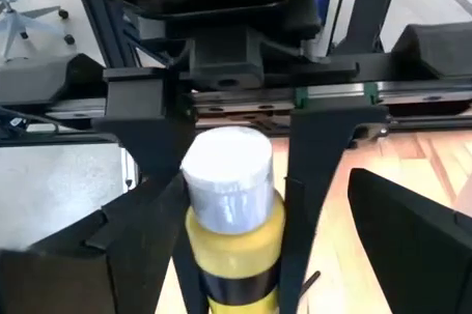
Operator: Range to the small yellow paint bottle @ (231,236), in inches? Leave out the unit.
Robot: 3.9
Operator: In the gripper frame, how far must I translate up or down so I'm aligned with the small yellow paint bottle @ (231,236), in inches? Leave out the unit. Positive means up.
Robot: -0.4
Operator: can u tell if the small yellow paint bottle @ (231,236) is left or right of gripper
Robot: left
